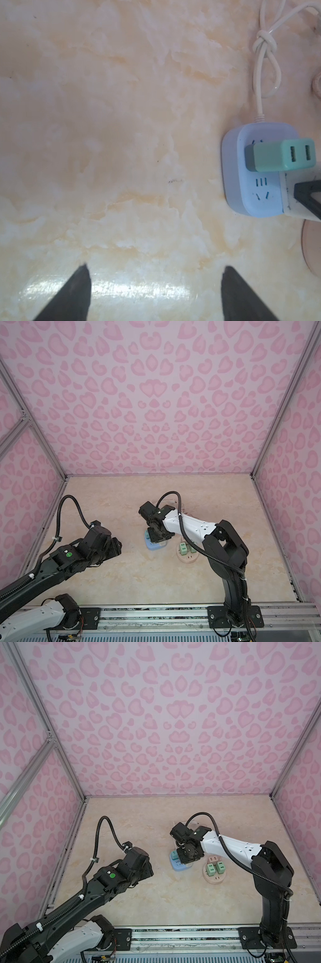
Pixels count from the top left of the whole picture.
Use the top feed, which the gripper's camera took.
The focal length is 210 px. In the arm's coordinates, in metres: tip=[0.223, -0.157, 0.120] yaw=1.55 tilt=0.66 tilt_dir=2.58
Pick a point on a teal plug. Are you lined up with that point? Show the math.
Teal plug: pixel (281, 155)
Spot straight below the gripper: (111, 225)
Error right in the picture ≈ 0.137 m
Error up in the picture ≈ 0.060 m
Picture right, in the arm's axes = (cos(yaw), sin(yaw)) = (cos(1.55), sin(1.55)) = (0.021, 1.000)
Picture up, in the arm's axes = (-sin(yaw), cos(yaw)) = (-1.000, 0.021)
Move = error right × picture right + error up × picture up = 0.137 × (0.021, 1.000) + 0.060 × (-1.000, 0.021) = (-0.057, 0.138) m
Target = tip + move = (0.223, -0.157) + (-0.057, 0.138) = (0.166, -0.019) m
Distance to move = √((-0.057)² + 0.138²) = 0.149 m
Lined up (within 0.02 m)? 0.149 ≥ 0.02, so no
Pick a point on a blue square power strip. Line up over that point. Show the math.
Blue square power strip: pixel (236, 172)
Spot straight below the gripper: (111, 225)
Error right in the picture ≈ 0.126 m
Error up in the picture ≈ 0.047 m
Picture right, in the arm's axes = (cos(yaw), sin(yaw)) = (cos(1.55), sin(1.55)) = (0.021, 1.000)
Picture up, in the arm's axes = (-sin(yaw), cos(yaw)) = (-1.000, 0.021)
Move = error right × picture right + error up × picture up = 0.126 × (0.021, 1.000) + 0.047 × (-1.000, 0.021) = (-0.044, 0.127) m
Target = tip + move = (0.223, -0.157) + (-0.044, 0.127) = (0.179, -0.030) m
Distance to move = √((-0.044)² + 0.127²) = 0.134 m
Lined up before the move (within 0.02 m)? 0.134 ≥ 0.02, so no
